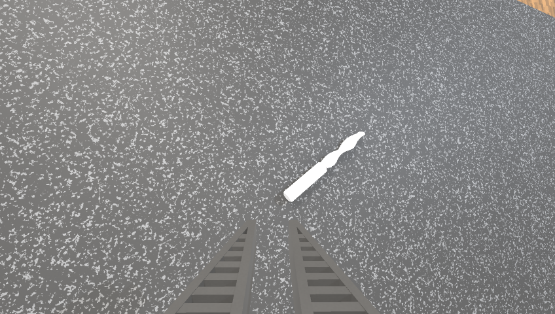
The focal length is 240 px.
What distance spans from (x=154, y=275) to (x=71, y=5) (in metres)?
0.22

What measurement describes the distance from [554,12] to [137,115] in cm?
254.3

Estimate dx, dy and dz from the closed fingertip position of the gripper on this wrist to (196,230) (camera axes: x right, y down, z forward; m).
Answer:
(-0.059, 0.019, 0.066)

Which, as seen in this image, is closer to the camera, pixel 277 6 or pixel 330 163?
pixel 330 163

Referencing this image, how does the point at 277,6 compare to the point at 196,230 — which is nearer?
the point at 196,230

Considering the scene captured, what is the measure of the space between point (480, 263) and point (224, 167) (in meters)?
0.27

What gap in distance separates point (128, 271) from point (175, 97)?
0.435ft

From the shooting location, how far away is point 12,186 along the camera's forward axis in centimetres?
16.0

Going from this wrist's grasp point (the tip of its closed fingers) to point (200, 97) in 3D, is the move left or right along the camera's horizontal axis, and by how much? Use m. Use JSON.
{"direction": "left", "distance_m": 0.062}

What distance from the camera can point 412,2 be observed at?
0.30m

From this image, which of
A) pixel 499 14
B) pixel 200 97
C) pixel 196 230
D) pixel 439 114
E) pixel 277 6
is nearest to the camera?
pixel 196 230

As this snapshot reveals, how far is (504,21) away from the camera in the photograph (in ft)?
1.12

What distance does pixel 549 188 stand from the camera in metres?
0.30

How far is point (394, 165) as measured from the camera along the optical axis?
243 mm

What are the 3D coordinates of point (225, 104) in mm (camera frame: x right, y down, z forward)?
(-45, -45, 210)

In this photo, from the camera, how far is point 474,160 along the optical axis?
0.27 meters

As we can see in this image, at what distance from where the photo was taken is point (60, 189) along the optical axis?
0.17 meters

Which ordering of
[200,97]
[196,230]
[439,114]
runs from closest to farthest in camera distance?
[196,230] < [200,97] < [439,114]

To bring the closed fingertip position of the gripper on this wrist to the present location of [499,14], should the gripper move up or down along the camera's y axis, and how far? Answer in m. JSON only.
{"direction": "up", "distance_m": 0.236}

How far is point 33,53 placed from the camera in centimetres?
18.0

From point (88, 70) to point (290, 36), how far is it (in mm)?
176

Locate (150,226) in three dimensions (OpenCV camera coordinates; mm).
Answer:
(-91, 50, 176)

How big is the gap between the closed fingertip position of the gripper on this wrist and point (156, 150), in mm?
122

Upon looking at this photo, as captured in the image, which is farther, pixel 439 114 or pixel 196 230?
pixel 439 114

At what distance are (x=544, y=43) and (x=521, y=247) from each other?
308 millimetres

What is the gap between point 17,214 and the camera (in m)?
0.16

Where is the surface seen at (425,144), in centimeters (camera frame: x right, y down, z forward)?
(15.6, -1.3, 25.9)
